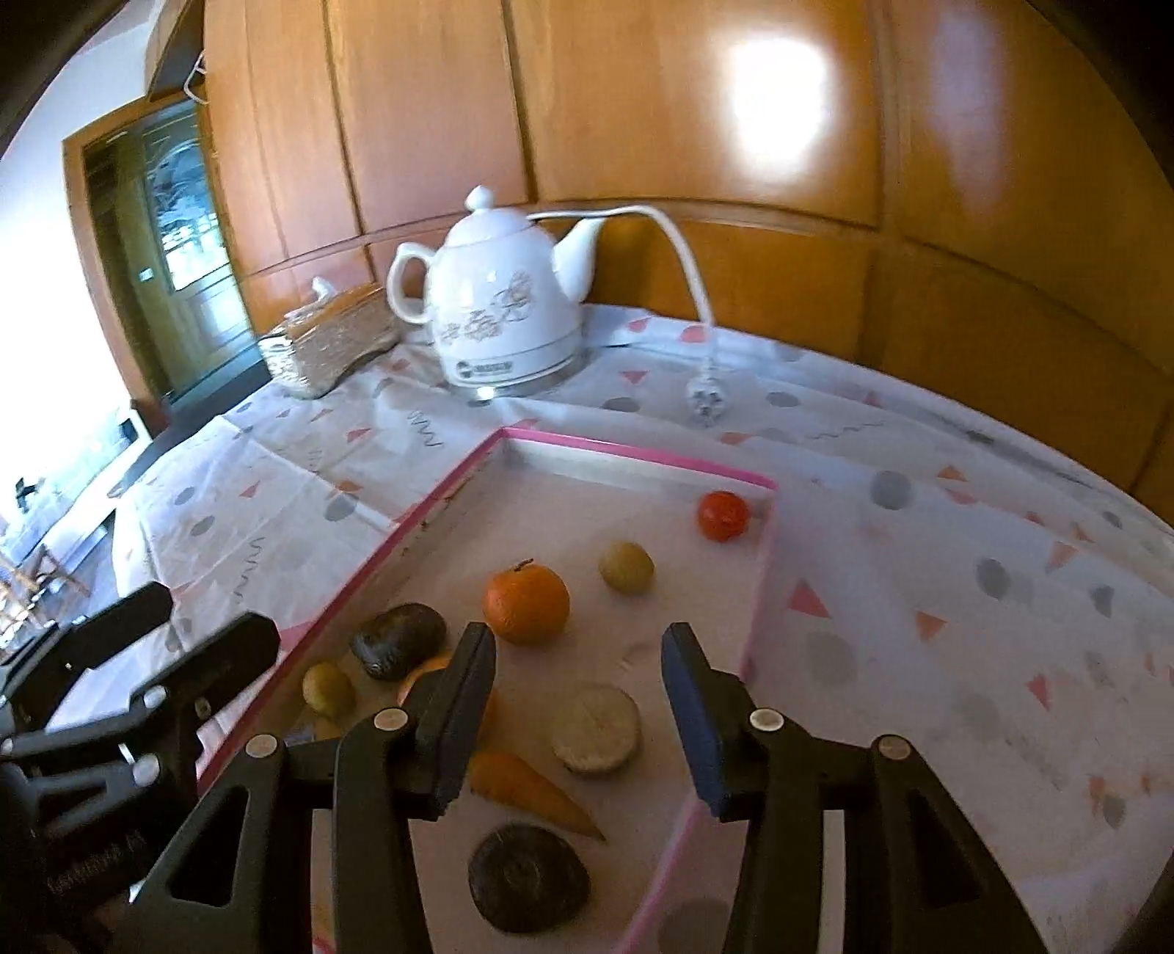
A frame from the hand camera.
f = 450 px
Question: If a hand at the photo's centre reaches for the dark brown round fruit at pixel (401, 637), does it go right or left?
a: left
b: right
Answer: a

Question: Seen from the camera, does reaching the small brownish-green fruit at pixel (625, 564) from its left put the hand between the dark brown round fruit at pixel (401, 637) and the small brownish-green fruit at pixel (625, 564)?
a: yes
b: no
Answer: a

